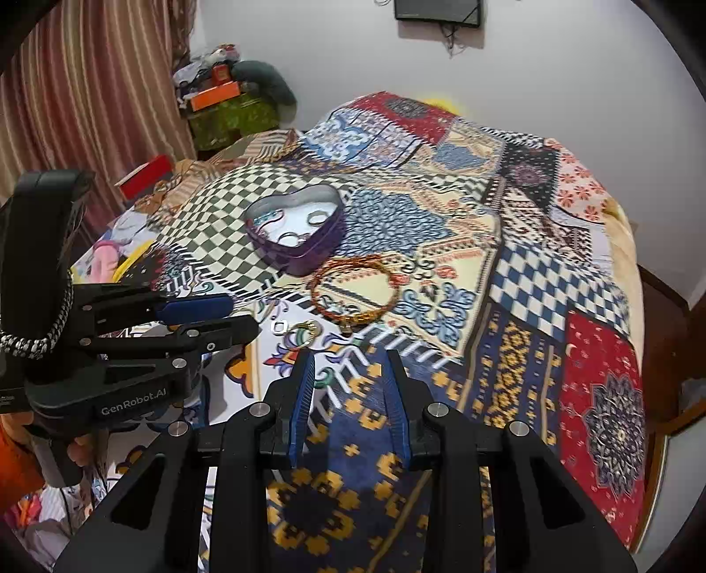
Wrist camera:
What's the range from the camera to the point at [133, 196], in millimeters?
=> It's 877 mm away.
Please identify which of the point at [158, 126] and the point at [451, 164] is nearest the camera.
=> It looks like the point at [451, 164] is nearer.
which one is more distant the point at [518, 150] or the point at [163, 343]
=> The point at [518, 150] is farther.
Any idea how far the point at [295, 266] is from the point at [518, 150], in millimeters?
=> That's roughly 615 mm.
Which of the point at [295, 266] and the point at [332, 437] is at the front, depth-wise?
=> The point at [332, 437].
